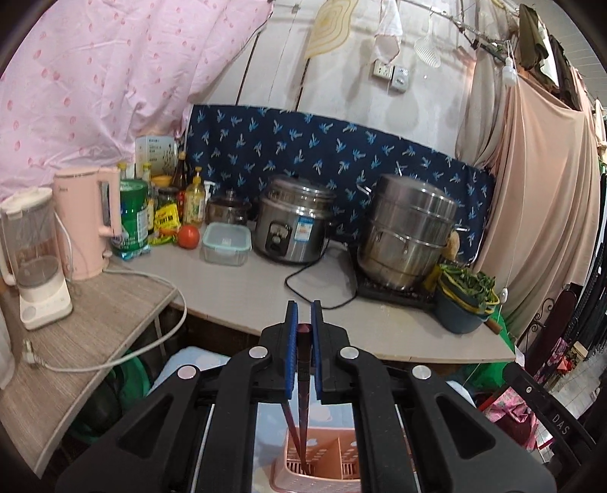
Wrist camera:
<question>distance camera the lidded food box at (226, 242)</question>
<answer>~64.8 centimetres</answer>
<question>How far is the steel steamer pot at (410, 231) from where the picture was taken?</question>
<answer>~59.3 centimetres</answer>
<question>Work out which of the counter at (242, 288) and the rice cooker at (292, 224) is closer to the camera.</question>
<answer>the counter</answer>
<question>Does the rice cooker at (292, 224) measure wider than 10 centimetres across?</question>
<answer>yes</answer>
